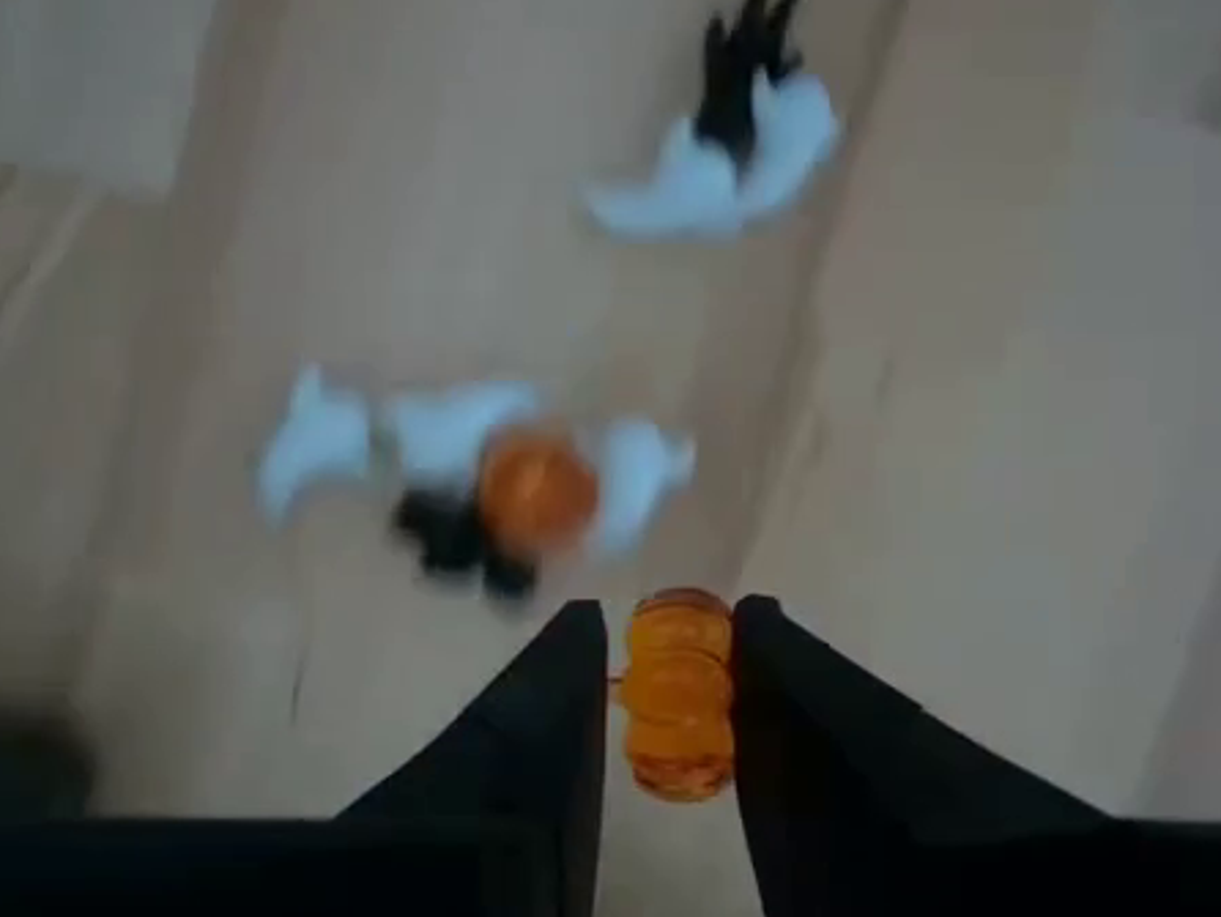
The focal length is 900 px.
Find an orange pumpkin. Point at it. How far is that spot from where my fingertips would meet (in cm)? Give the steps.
Where the fingertips would meet: pixel (656, 637), depth ≈ 10.9 cm
Orange pumpkin: pixel (677, 696), depth ≈ 9.4 cm
Ahead = object depth - fingertip depth = 9.4 - 10.9 = -1.5 cm
Right of the fingertips ≈ 0.1 cm
Down from the fingertips ≈ 0.4 cm
Straight-line distance = √(ahead² + right² + down²) = √((-1.5)² + 0.1² + 0.4²) = 1.6 cm
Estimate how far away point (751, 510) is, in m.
0.203
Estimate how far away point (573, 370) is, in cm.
19.7
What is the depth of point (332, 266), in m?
0.191
